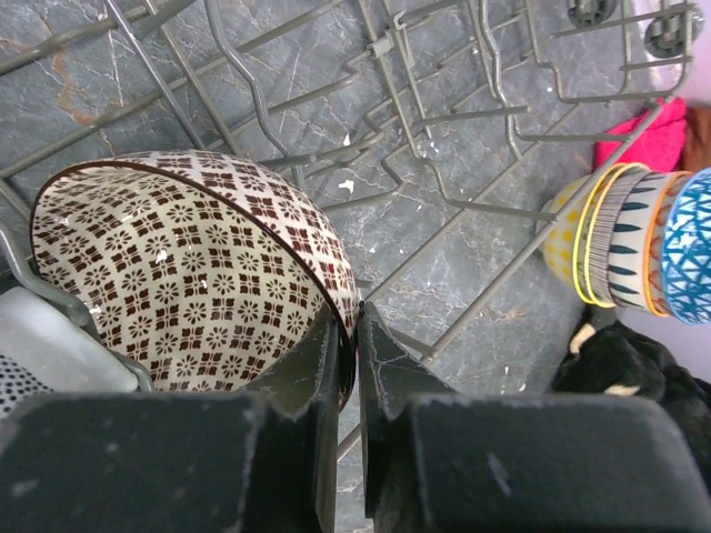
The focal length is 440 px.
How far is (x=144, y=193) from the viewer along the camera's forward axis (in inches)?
6.08

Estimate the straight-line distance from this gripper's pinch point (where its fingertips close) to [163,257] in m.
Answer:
0.08

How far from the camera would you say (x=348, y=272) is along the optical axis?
5.18 inches

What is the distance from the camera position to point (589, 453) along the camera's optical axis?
0.03m

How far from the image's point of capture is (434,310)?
0.33 metres

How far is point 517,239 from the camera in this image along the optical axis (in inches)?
15.02

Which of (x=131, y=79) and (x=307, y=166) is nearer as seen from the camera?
(x=131, y=79)

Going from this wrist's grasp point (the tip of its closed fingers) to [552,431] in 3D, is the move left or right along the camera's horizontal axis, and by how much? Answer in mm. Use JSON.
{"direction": "right", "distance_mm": 17}

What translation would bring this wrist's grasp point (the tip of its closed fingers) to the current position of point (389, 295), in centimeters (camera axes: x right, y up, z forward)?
(2.5, -0.2, 14.7)

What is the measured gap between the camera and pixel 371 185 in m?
0.27

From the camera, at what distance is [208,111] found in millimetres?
196

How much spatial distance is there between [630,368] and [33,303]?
1.665 feet

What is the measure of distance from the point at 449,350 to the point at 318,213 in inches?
9.88

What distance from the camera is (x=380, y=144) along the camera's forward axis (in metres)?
0.27

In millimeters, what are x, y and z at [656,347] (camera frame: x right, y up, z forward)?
(344, -91, 490)

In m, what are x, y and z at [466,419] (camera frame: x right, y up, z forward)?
(0.008, -0.012, 0.033)

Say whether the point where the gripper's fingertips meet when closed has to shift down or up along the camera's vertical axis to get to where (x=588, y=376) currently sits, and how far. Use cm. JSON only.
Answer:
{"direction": "down", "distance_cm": 10.0}

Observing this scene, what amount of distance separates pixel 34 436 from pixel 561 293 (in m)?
0.49

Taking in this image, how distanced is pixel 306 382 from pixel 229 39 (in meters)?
0.18

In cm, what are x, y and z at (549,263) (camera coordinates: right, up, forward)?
(17.1, 0.4, 38.0)

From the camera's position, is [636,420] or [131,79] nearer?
[636,420]

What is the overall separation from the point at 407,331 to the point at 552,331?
22.9 centimetres

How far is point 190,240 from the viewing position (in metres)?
0.17

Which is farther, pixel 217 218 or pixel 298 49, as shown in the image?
pixel 298 49

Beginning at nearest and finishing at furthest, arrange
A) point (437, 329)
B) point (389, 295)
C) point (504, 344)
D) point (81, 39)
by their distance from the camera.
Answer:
point (81, 39) → point (389, 295) → point (437, 329) → point (504, 344)

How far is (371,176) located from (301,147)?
0.05 meters

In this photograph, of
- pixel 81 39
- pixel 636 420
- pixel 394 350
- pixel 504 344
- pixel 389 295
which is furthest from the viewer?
pixel 504 344
